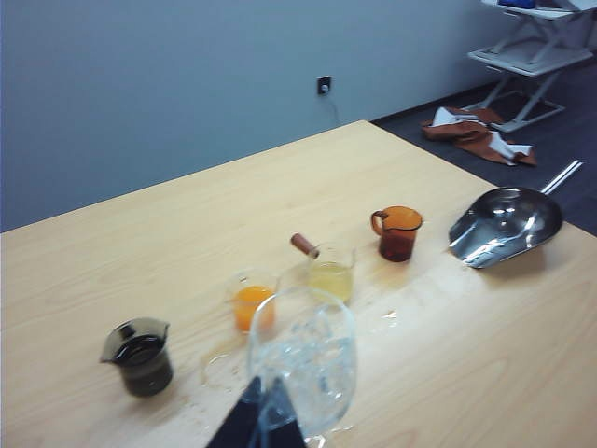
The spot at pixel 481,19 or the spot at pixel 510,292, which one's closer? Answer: The spot at pixel 510,292.
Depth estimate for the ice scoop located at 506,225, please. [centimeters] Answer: Around 63.0 cm.
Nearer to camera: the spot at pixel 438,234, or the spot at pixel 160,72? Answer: The spot at pixel 438,234.
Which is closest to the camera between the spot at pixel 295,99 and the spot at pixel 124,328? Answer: The spot at pixel 124,328.
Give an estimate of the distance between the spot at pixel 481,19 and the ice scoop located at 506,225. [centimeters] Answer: Around 268.6 cm.
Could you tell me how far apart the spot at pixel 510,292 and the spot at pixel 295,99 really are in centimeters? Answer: Around 188.1 cm.
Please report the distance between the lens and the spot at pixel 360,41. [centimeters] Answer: Around 232.9 cm.
